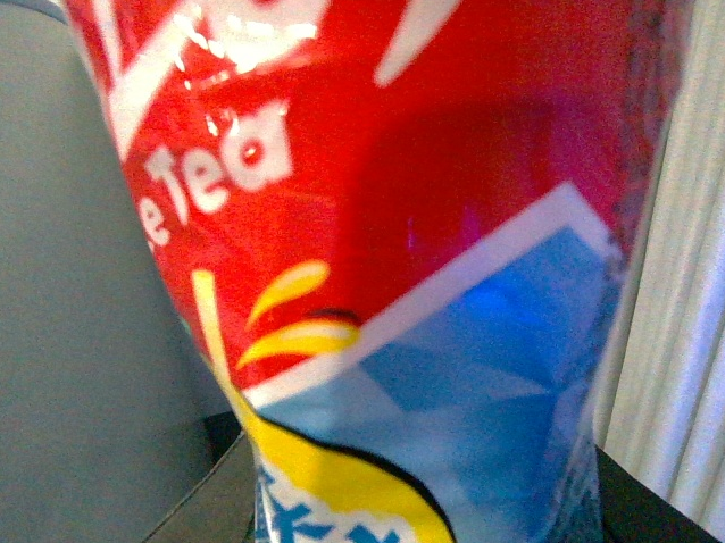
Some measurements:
From the viewpoint of this photo, the drink at pixel x=373, y=250 is 2.3in away.
From where the picture was taken, point x=359, y=343 is about 2.3in away.
The distance between the camera and point x=331, y=422 comes out to 2.4in.
Between point x=564, y=219 and the drink at pixel x=373, y=250, the distance is 1.1in.
From where the picture was taken, point x=296, y=475 is about 2.5in away.
In this image, the depth of point x=456, y=81 is roughly 2.1in.
